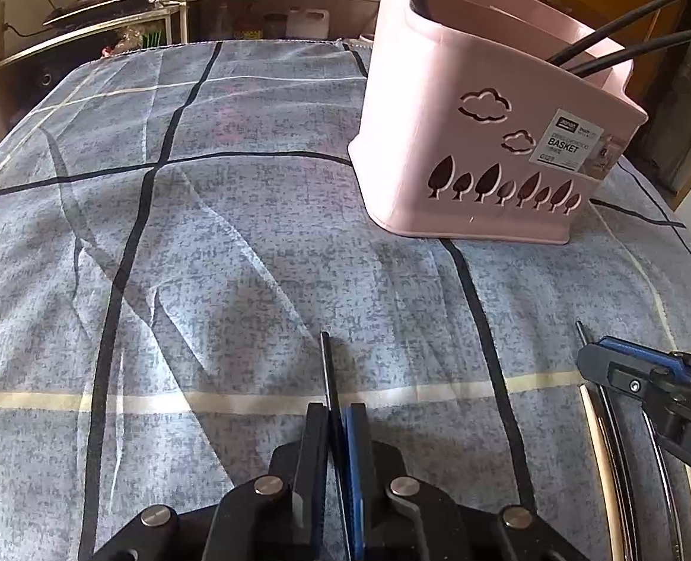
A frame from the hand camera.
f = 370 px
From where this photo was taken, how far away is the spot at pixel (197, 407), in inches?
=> 4.6
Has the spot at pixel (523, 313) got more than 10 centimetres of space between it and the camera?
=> Yes.
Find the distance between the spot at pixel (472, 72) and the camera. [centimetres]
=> 12.5
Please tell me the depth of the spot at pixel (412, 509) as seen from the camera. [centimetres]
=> 6.8
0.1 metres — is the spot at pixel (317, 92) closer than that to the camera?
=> No.
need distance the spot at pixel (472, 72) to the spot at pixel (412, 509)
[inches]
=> 6.0
